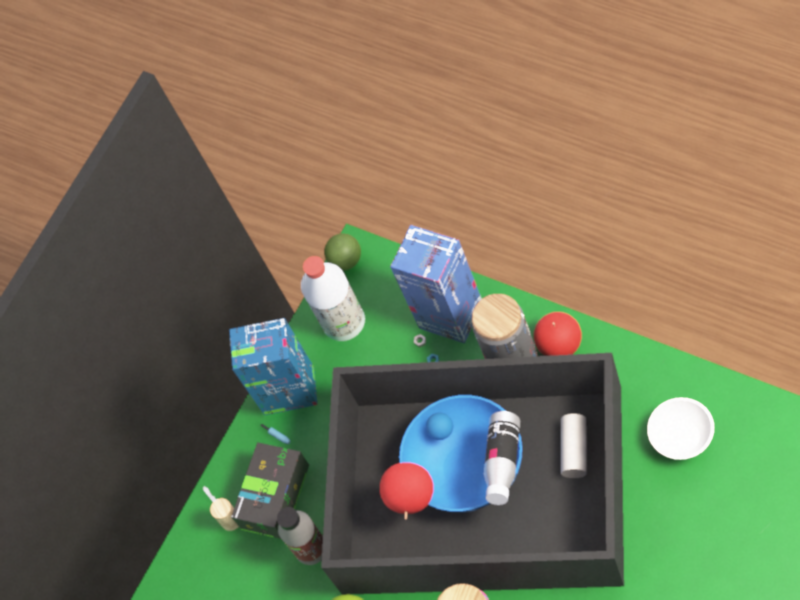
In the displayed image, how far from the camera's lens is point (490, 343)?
2702mm

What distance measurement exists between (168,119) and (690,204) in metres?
1.19

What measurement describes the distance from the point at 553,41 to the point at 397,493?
1561 mm

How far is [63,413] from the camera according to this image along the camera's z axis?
117.23 inches

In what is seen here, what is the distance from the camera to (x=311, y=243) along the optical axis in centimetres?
384.8

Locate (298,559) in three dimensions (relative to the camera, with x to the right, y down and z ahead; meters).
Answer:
(-0.145, 0.372, 2.753)

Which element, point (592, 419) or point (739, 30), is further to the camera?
point (739, 30)

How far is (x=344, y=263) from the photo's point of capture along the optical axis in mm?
2921

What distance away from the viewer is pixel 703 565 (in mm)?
2635

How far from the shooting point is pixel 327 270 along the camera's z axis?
2.78 metres

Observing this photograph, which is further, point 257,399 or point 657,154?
point 657,154

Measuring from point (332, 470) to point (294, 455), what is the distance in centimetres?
11.2

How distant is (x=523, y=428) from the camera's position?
2778mm

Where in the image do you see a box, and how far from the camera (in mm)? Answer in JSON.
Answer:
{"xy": [269, 488], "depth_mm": 2763}

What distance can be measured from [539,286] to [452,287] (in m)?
0.98

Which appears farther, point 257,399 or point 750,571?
point 257,399

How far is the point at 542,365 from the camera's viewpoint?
2695 mm

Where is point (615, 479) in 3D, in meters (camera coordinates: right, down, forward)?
(0.293, 0.244, 2.613)
